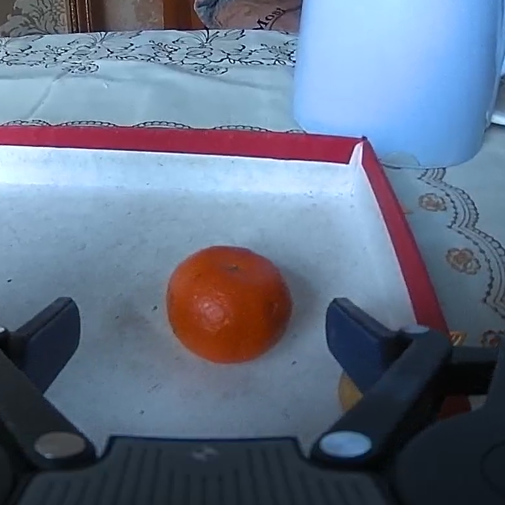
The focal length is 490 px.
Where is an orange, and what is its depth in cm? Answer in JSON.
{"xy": [230, 303], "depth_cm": 15.0}
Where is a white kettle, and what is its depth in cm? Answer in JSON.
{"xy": [407, 46], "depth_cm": 26.7}
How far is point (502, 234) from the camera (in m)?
0.228
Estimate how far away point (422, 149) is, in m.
0.290
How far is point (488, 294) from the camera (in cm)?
19.1
